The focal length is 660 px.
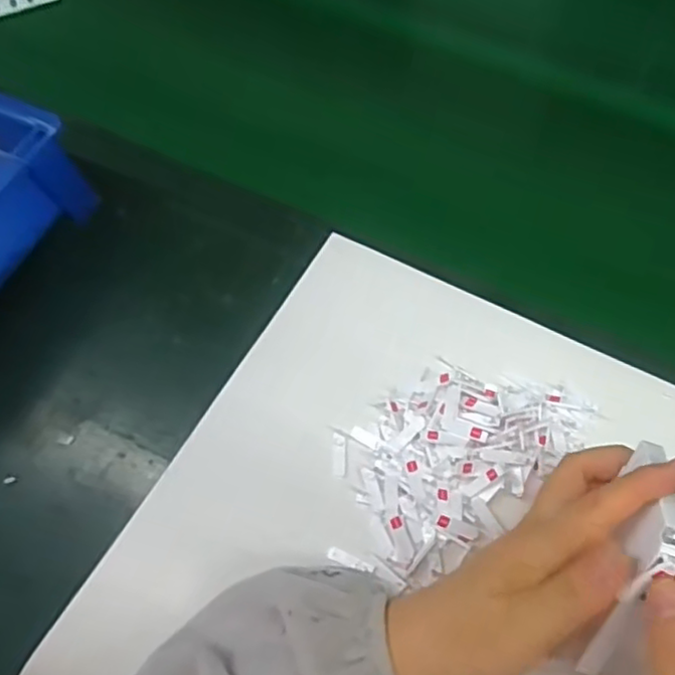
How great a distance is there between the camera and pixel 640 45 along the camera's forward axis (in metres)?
0.736

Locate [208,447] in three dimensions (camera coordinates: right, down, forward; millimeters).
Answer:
(-72, 68, 422)

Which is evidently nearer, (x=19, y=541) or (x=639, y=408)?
(x=639, y=408)

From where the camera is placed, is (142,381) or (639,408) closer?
(639,408)

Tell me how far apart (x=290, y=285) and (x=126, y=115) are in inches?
10.75

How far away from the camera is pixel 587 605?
23.8 centimetres

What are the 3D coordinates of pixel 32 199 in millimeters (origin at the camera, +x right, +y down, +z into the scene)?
(-178, -82, 457)

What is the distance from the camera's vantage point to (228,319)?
44.3 centimetres

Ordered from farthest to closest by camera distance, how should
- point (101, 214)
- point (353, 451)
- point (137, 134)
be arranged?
point (137, 134)
point (101, 214)
point (353, 451)

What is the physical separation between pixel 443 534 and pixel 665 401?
155 mm

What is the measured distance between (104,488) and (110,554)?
0.038 meters

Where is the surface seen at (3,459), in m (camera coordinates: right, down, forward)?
(-0.187, 0.073, 0.434)

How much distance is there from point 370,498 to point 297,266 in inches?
6.50

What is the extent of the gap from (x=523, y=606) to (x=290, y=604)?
0.332 feet

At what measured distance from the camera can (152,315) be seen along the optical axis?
1.496ft

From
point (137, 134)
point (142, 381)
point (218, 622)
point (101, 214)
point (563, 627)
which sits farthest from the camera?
point (137, 134)

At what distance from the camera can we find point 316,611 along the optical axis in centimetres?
28.3

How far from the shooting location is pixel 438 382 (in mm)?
393

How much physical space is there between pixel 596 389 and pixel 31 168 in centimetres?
36.2

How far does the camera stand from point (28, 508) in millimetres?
416

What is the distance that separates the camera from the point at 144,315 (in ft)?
1.500

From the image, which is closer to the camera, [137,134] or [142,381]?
[142,381]

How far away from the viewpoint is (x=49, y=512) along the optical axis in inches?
16.14
